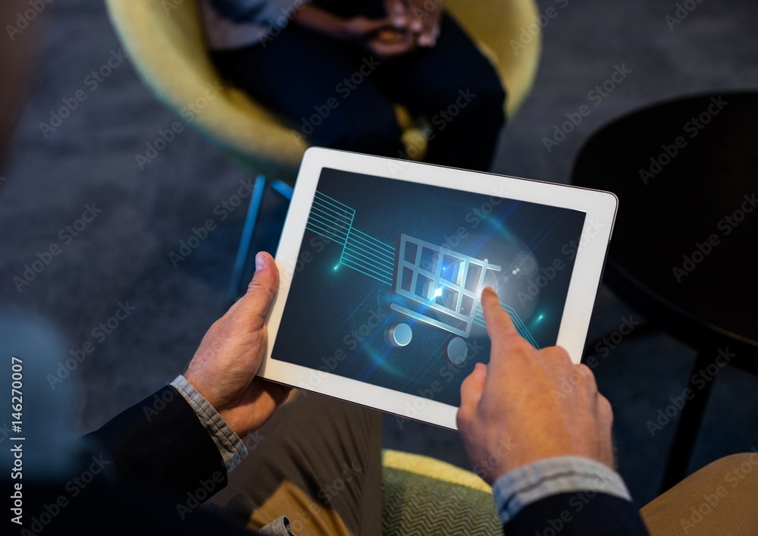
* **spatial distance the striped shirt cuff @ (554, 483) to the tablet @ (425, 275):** 22 centimetres
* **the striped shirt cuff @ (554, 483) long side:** 8 centimetres
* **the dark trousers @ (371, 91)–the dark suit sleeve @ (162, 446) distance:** 58 centimetres
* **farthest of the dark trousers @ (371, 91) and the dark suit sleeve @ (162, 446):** the dark trousers
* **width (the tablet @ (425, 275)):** 23 centimetres
